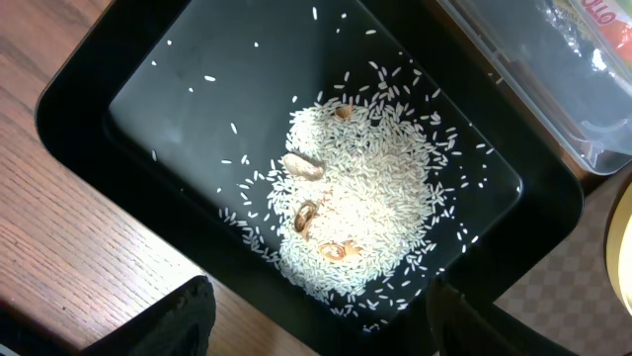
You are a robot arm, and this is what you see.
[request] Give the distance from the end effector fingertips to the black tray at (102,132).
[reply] 18.2 cm.
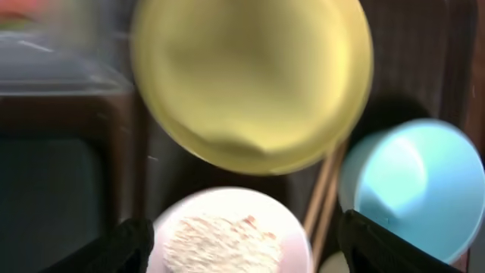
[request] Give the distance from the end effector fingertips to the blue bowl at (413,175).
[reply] 21.6 cm.
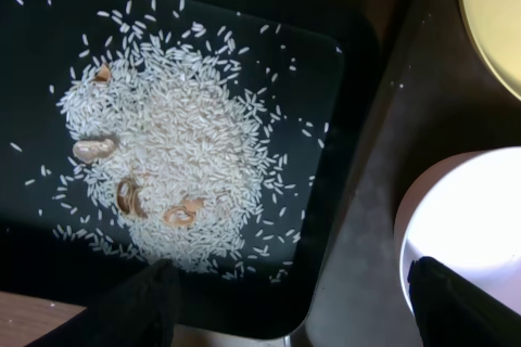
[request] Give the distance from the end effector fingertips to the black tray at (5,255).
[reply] 20.8 cm.
